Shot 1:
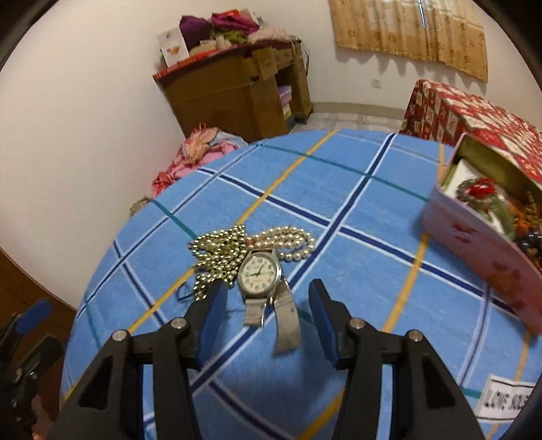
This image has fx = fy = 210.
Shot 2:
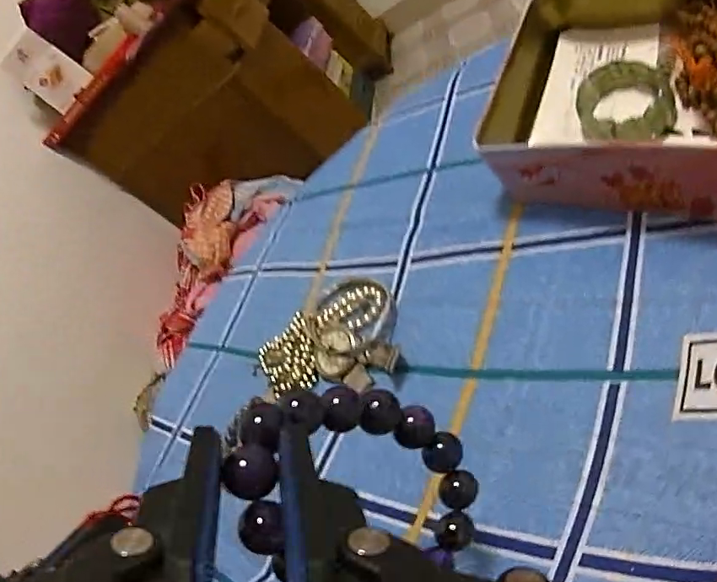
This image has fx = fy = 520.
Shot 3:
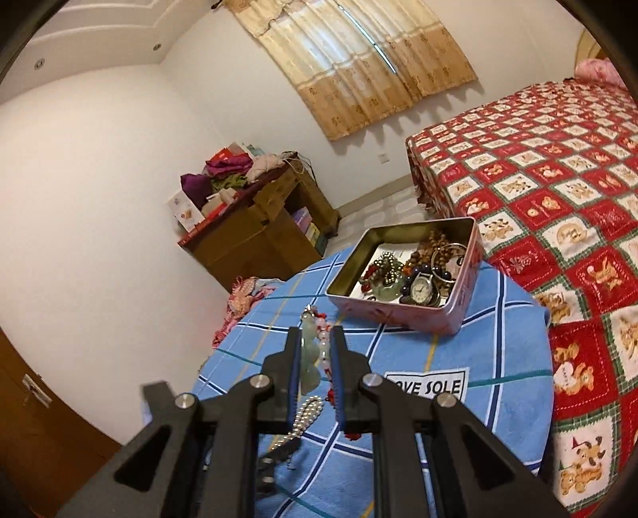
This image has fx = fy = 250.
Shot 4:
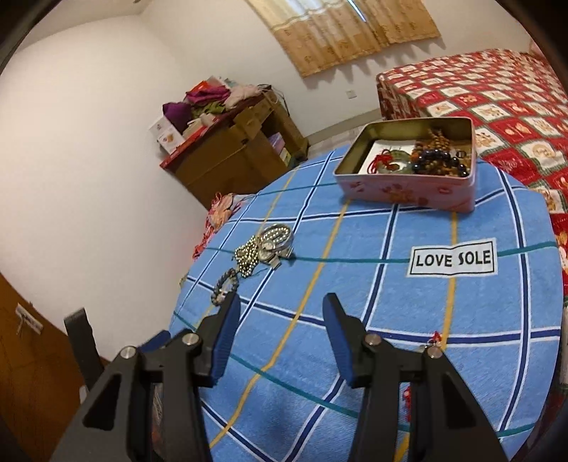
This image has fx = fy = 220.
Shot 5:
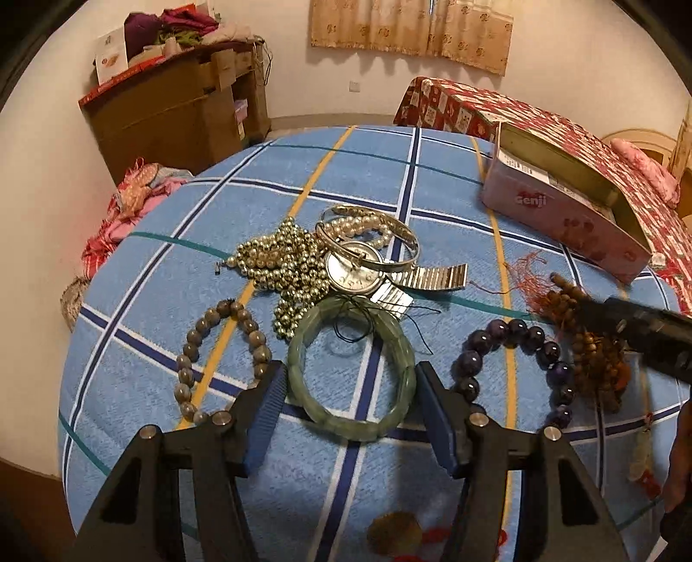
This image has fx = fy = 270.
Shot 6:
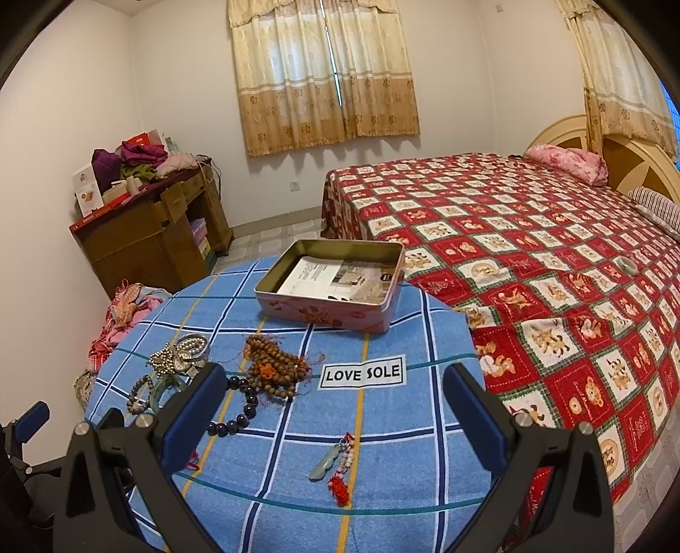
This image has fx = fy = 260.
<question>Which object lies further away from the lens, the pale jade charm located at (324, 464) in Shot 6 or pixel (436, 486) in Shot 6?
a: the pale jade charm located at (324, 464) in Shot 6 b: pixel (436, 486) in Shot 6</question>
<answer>a</answer>
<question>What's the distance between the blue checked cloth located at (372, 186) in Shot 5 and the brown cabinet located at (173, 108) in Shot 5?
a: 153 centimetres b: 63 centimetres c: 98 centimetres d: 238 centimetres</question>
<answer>c</answer>
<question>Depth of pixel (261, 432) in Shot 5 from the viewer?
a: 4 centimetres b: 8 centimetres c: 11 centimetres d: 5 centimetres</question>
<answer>b</answer>
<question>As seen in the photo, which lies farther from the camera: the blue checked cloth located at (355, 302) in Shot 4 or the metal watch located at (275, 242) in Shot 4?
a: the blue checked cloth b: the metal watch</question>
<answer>b</answer>
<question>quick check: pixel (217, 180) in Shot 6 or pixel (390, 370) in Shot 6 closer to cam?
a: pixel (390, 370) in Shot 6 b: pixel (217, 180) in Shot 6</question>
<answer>a</answer>
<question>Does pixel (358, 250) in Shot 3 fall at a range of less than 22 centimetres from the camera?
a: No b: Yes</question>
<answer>a</answer>
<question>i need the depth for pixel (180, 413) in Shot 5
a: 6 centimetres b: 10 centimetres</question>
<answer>b</answer>
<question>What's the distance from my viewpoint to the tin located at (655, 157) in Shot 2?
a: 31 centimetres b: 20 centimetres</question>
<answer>b</answer>
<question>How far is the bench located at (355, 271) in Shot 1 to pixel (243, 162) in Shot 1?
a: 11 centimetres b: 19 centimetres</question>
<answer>b</answer>
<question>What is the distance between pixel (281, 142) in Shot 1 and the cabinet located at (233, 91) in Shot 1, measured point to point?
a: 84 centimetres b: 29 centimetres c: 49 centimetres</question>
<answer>a</answer>
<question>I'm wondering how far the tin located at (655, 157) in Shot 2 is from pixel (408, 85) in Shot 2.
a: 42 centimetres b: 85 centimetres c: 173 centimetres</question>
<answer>c</answer>
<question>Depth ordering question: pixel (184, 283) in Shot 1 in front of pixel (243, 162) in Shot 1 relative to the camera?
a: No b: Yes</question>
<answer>b</answer>
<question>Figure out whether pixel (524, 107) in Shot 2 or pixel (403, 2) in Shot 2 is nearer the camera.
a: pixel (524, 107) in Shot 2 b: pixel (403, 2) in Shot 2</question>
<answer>a</answer>
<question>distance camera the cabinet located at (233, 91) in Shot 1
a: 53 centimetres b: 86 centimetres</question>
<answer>b</answer>
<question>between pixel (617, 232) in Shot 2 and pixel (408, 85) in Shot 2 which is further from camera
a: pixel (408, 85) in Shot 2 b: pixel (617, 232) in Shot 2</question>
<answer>a</answer>
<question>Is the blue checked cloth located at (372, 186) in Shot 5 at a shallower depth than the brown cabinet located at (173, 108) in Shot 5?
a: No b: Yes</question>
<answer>b</answer>
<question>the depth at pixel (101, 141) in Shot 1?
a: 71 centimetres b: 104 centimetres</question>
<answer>a</answer>
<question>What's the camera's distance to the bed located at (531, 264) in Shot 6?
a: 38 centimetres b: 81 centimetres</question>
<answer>a</answer>
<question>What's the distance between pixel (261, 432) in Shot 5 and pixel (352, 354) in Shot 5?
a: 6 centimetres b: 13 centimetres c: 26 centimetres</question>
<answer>a</answer>
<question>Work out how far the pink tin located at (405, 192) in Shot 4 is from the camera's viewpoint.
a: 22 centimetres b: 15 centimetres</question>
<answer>a</answer>
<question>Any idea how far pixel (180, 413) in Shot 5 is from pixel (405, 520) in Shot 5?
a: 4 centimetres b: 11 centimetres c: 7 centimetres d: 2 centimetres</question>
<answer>b</answer>
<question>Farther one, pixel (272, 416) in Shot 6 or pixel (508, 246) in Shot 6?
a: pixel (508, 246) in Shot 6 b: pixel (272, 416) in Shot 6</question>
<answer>a</answer>
